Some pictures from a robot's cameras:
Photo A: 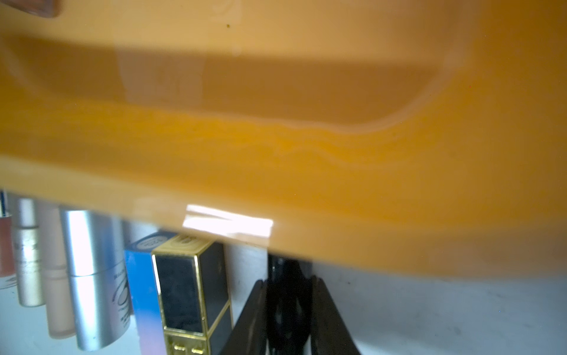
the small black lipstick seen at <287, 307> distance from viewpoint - 7.6 cm
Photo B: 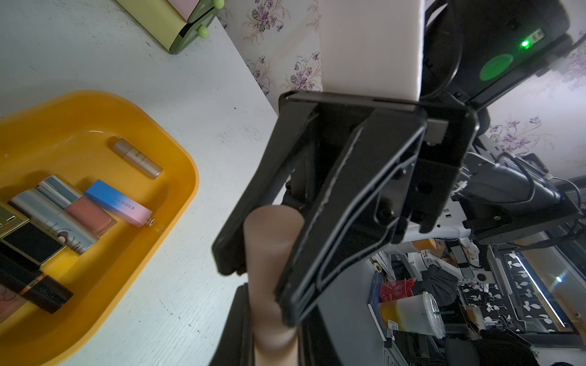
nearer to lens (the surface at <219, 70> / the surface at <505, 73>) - The surface at <505, 73>
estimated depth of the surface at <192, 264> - 31.5 cm
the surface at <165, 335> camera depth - 26.0 cm
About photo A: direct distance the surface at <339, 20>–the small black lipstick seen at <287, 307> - 10.3 cm
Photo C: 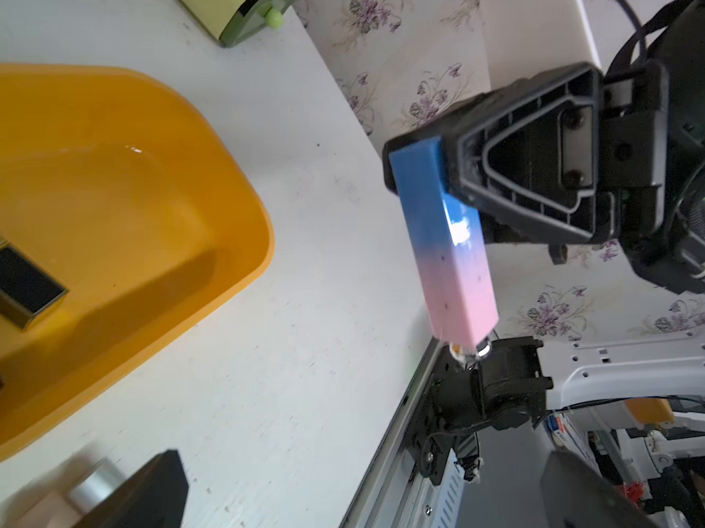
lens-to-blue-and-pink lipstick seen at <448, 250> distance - 11.9 cm
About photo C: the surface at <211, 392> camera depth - 28.2 cm
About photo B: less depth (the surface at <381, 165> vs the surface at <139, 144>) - The surface at <381, 165>
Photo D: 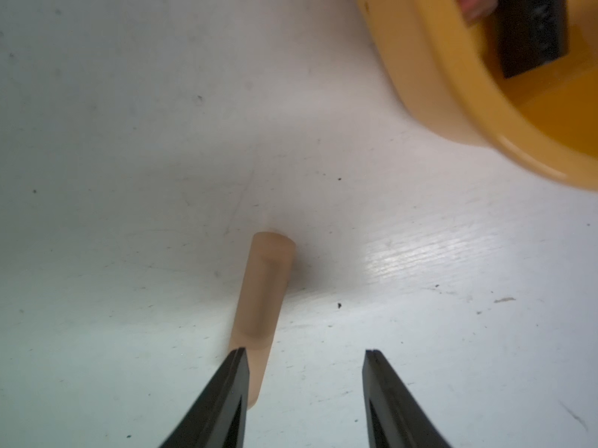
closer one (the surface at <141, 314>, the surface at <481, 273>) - The surface at <481, 273>
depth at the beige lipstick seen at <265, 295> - 12.4 cm
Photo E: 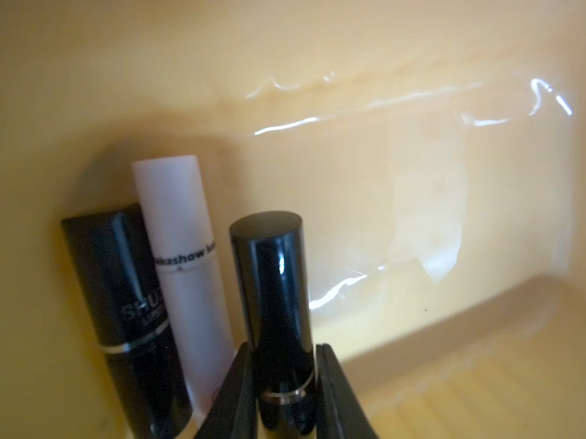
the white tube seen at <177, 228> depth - 7.4 cm
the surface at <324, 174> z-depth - 9.9 cm
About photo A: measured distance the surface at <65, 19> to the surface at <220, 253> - 12.8 cm
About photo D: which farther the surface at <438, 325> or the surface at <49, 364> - The surface at <49, 364>
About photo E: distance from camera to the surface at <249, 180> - 9.3 cm
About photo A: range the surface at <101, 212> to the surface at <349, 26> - 13.0 cm
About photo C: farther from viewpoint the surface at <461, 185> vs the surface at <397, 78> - The surface at <397, 78>
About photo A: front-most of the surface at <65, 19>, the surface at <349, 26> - The surface at <349, 26>
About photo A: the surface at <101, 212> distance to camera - 9.2 cm
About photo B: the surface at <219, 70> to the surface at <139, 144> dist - 31.4 cm
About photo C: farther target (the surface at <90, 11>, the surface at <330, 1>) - The surface at <330, 1>
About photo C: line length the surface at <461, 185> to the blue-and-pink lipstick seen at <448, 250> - 2.2 cm
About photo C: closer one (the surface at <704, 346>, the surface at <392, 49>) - The surface at <704, 346>
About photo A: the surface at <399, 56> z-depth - 7.3 cm
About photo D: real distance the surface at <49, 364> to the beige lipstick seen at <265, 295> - 13.6 cm
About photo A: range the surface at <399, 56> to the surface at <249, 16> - 6.0 cm
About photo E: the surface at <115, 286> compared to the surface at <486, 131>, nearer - The surface at <115, 286>
